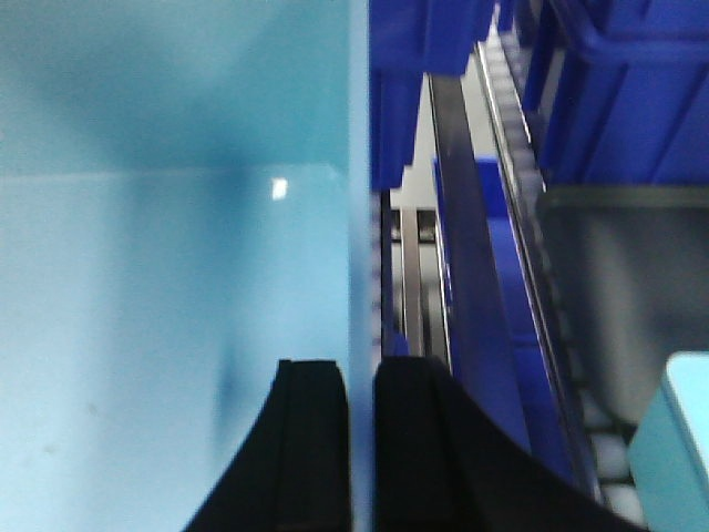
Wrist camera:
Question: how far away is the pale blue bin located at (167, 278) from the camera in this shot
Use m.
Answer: 0.215 m.

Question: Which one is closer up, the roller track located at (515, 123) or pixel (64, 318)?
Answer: Pixel (64, 318).

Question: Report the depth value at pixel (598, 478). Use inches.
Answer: 14.5 in.

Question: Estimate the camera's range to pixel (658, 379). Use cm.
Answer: 39.5 cm.

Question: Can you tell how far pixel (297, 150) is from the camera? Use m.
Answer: 0.241 m.

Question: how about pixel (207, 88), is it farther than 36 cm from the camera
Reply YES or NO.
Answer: NO.

